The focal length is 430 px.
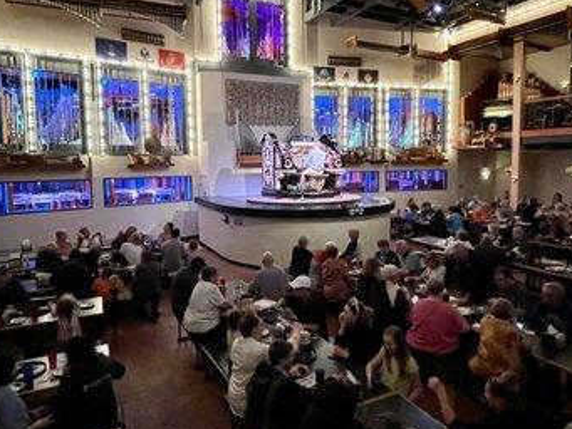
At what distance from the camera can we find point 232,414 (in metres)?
3.82

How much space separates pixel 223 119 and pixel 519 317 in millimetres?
9618

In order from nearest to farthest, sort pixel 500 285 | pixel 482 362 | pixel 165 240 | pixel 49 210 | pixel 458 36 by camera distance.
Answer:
1. pixel 482 362
2. pixel 500 285
3. pixel 165 240
4. pixel 49 210
5. pixel 458 36

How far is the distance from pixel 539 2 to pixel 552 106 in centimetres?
304

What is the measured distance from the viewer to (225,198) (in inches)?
462

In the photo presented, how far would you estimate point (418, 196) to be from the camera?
16.1 m

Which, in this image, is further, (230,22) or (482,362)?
(230,22)

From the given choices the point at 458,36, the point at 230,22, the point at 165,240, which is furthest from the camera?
the point at 458,36

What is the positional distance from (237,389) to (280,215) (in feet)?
17.9

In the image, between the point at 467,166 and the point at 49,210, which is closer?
the point at 49,210

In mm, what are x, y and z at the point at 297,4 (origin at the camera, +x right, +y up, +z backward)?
(380, 6537, -13145)

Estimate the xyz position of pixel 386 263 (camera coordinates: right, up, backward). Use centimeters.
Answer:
(154, -74, -660)

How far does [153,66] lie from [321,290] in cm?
840

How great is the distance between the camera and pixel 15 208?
33.2ft

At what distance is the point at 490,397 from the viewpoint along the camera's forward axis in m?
2.66

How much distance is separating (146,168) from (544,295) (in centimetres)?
981

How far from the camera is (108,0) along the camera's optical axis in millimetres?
9769

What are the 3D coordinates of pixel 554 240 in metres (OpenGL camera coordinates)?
(5.53, -0.52, -8.85)

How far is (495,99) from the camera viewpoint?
15888 mm

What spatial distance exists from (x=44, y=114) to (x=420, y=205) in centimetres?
1229

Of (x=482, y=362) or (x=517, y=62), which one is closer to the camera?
(x=482, y=362)

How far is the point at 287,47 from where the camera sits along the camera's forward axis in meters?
13.3
